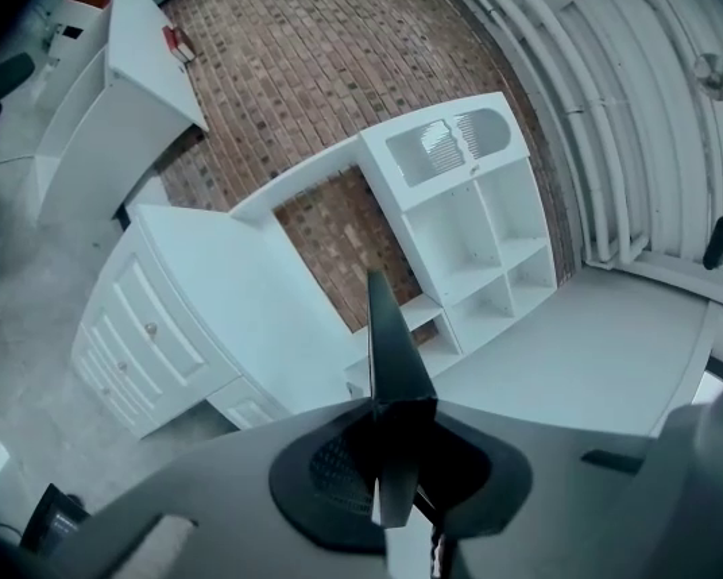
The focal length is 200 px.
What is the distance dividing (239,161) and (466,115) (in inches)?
31.71

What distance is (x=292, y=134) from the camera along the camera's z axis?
0.603m

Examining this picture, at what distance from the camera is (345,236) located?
0.761m

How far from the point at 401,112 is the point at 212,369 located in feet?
2.611

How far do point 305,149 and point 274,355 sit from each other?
2.077 ft

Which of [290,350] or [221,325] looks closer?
[221,325]

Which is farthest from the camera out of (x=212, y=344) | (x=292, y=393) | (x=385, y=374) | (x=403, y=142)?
(x=403, y=142)

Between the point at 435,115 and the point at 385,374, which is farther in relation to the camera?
the point at 435,115

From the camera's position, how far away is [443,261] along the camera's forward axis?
0.845m

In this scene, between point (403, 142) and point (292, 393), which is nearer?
point (292, 393)

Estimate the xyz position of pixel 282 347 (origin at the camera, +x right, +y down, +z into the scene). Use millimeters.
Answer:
(-182, 130, 446)

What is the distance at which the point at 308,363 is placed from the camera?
0.509m

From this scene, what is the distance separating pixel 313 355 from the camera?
546 millimetres

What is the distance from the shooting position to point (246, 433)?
0.202ft

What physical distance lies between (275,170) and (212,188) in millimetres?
320

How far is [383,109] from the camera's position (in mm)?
527

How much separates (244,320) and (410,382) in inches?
15.12

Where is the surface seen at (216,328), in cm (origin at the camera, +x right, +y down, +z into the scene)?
(-23.7, 6.1, 29.9)

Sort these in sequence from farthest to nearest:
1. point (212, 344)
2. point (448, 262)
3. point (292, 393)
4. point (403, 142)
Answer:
1. point (448, 262)
2. point (403, 142)
3. point (292, 393)
4. point (212, 344)

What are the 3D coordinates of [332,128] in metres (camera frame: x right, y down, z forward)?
(-0.108, -0.522, 0.574)

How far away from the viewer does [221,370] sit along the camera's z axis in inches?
11.13

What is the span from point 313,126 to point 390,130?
0.260 meters

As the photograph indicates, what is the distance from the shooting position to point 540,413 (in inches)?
15.67
